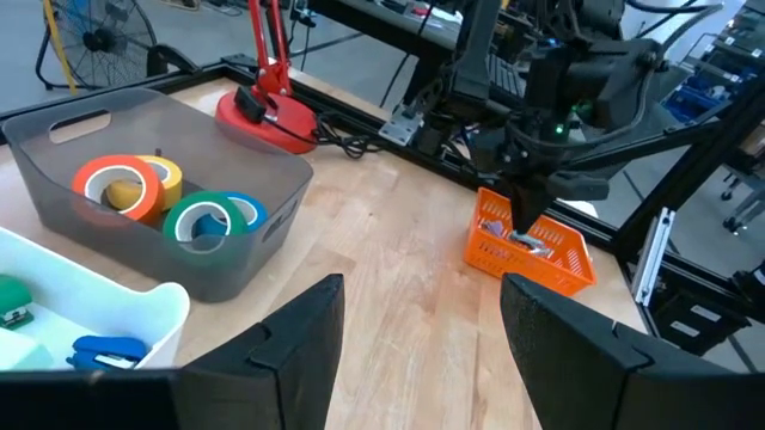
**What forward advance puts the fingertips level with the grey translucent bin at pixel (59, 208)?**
about 0.173 m

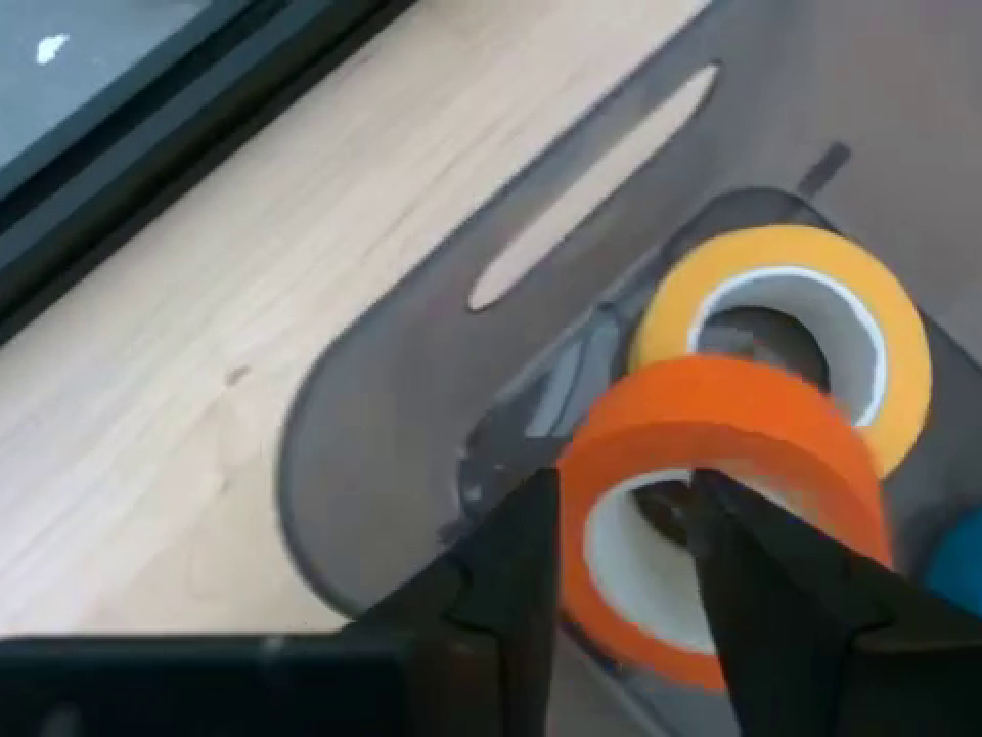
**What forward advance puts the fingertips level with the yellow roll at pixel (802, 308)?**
about 0.046 m

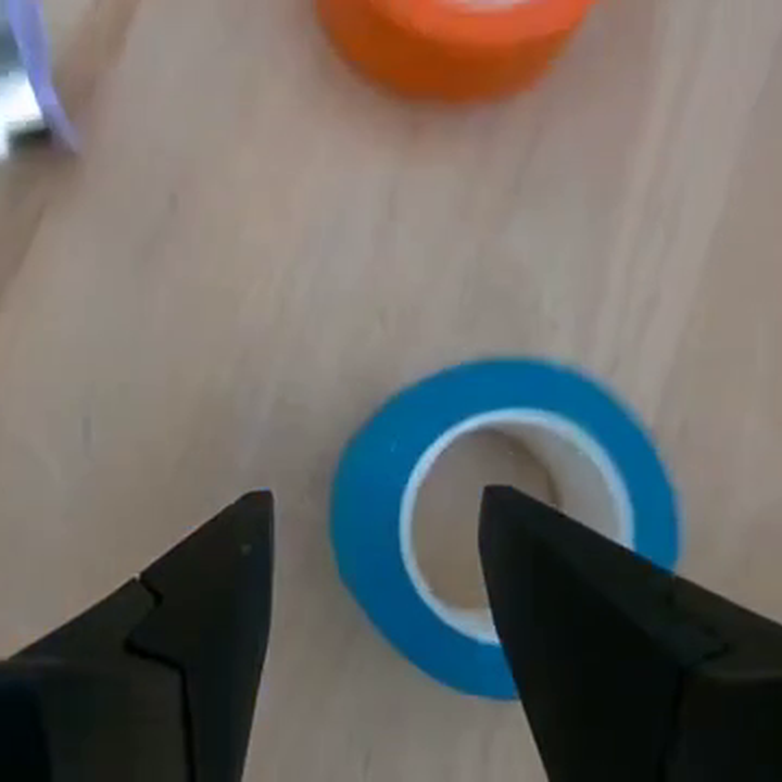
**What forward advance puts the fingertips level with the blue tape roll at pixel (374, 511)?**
about 0.013 m

